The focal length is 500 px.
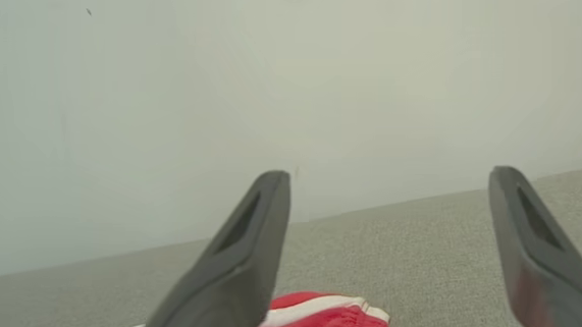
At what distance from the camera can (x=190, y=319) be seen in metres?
0.077

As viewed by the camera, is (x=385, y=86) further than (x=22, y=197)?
No

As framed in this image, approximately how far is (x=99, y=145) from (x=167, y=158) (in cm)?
8.9

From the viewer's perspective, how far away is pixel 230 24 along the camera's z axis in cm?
62.7

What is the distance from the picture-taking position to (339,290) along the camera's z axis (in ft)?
1.181

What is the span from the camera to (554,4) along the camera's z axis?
1.750 feet

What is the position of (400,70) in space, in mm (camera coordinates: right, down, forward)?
(132, -114, 598)

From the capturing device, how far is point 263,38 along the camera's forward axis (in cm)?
62.4

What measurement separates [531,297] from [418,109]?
551 millimetres

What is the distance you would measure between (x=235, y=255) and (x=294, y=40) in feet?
1.814

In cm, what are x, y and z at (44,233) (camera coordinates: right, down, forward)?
(-33.3, 9.8, 77.8)

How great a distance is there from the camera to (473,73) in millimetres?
579

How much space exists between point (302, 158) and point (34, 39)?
0.353 metres

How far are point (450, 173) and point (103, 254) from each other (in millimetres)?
494

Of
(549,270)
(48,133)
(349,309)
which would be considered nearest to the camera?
(549,270)

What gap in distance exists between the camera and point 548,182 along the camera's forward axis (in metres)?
0.448

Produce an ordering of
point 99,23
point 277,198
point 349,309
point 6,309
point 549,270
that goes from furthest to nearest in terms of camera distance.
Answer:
point 99,23 > point 6,309 > point 349,309 > point 277,198 > point 549,270

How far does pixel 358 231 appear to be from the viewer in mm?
449

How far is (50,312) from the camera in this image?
465mm

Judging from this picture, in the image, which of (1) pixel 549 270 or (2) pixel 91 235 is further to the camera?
(2) pixel 91 235

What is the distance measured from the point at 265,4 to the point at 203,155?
0.209 metres

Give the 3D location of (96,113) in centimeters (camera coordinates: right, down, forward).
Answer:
(-23.9, -6.3, 70.2)

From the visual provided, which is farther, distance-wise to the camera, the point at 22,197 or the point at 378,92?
the point at 22,197
